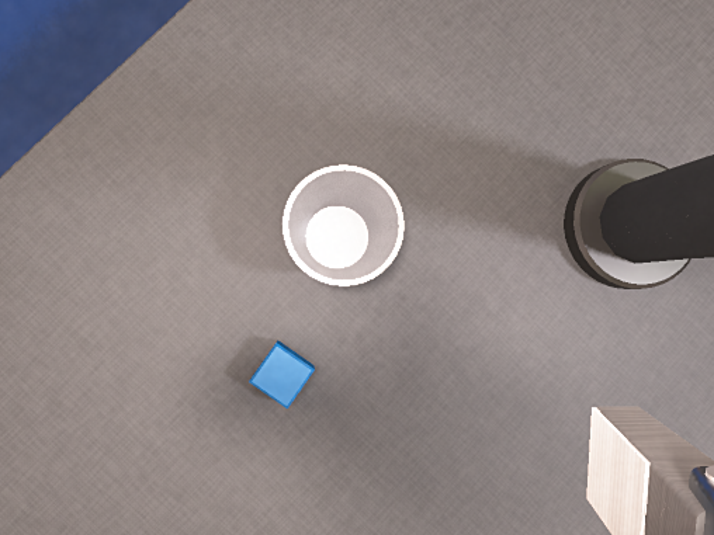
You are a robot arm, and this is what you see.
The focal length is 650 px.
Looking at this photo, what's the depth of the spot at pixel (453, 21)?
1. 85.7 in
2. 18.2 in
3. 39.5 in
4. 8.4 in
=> 2. 18.2 in
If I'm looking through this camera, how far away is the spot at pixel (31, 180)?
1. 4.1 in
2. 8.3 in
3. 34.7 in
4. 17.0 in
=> 4. 17.0 in
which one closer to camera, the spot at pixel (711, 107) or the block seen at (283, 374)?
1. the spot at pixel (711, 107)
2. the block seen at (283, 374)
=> 2. the block seen at (283, 374)
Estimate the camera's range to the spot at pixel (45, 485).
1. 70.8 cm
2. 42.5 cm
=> 2. 42.5 cm
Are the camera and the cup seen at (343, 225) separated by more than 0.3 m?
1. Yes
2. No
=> 1. Yes
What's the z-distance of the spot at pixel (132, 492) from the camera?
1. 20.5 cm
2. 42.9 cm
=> 2. 42.9 cm
